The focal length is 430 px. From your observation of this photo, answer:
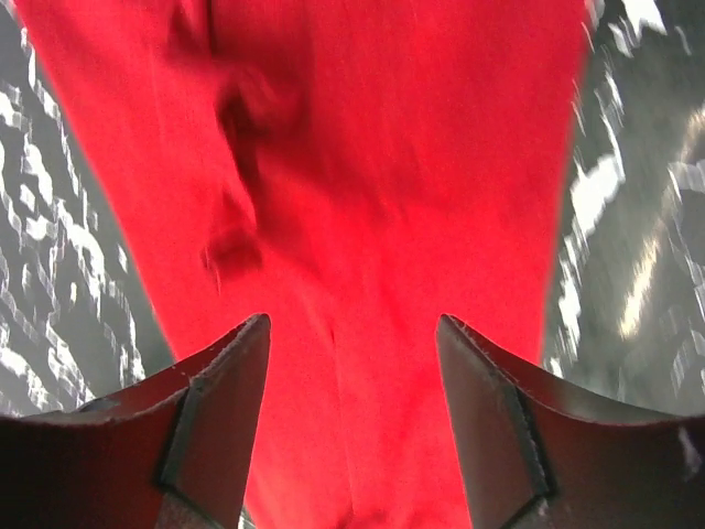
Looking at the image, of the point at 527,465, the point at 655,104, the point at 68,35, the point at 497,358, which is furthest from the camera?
the point at 68,35

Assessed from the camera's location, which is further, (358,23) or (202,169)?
(202,169)

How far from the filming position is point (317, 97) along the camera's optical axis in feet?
0.642

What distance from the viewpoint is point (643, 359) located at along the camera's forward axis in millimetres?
219

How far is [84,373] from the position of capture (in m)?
0.340

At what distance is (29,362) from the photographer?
351 mm

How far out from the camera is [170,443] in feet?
0.233

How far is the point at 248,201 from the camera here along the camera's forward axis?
22.8cm

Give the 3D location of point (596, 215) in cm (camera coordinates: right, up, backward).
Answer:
(10.7, 2.4, -19.2)

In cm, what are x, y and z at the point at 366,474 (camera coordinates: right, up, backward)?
(0.7, -14.4, -30.2)

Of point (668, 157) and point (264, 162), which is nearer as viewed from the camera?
point (668, 157)

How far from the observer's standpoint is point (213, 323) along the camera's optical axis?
0.901 ft

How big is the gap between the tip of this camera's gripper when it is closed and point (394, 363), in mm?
114

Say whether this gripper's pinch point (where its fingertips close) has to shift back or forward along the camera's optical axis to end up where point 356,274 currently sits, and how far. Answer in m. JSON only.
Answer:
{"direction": "forward", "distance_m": 0.087}

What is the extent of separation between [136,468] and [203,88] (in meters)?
0.190

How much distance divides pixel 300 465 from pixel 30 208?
25.2 centimetres

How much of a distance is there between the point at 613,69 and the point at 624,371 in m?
0.150

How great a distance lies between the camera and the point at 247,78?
0.200m

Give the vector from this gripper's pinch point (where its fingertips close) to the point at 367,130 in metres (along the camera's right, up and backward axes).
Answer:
(0.006, 0.082, -0.046)

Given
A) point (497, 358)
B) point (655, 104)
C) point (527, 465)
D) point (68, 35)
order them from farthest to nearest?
point (68, 35), point (655, 104), point (497, 358), point (527, 465)

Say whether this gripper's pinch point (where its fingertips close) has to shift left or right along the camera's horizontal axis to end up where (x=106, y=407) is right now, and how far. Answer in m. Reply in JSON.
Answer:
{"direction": "left", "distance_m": 0.041}

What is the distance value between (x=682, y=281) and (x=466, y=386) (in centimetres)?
15.0

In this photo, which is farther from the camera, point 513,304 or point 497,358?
point 513,304

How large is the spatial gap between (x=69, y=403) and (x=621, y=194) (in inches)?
16.93

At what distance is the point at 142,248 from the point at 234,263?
0.063m

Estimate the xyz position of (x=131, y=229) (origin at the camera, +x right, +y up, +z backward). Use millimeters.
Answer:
(-137, 24, -260)

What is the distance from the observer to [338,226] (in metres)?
0.223
